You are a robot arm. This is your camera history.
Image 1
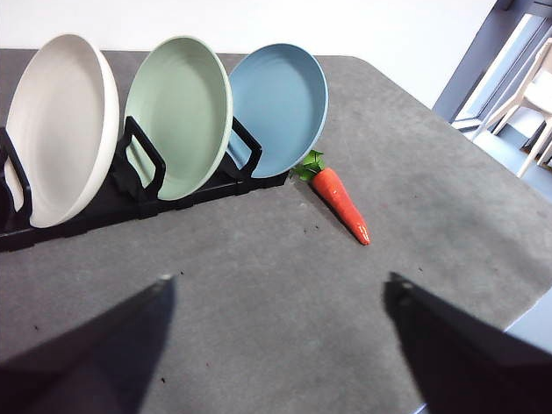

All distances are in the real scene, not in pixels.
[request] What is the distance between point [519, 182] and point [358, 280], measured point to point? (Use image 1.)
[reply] 60.6cm.
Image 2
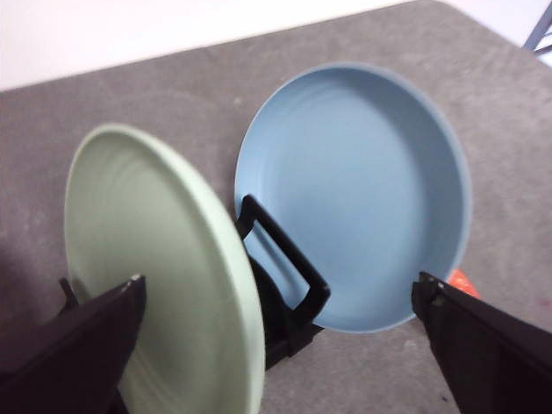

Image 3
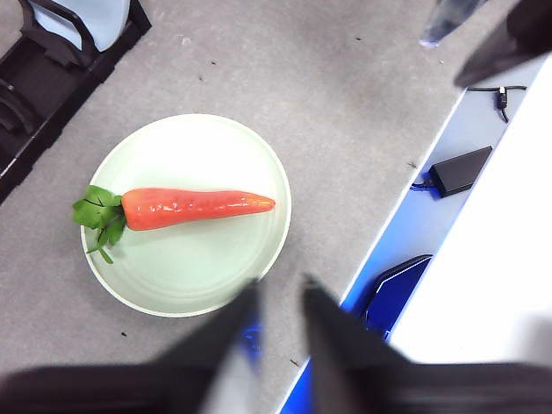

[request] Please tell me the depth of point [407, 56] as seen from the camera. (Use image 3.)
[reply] 43.7cm.
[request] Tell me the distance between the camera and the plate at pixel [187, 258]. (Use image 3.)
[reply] 38.5cm.
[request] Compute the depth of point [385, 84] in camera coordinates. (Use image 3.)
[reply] 42.9cm.
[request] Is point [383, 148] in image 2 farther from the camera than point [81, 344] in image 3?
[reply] No.
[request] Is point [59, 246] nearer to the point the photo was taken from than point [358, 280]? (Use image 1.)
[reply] Yes.
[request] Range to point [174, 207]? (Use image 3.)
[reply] 37.3cm.
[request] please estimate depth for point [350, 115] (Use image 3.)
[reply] 42.1cm.
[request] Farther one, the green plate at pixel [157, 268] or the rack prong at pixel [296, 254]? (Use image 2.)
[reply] The rack prong.
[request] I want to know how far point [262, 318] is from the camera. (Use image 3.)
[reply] 36.4cm.
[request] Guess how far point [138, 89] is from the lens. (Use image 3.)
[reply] 45.5cm.
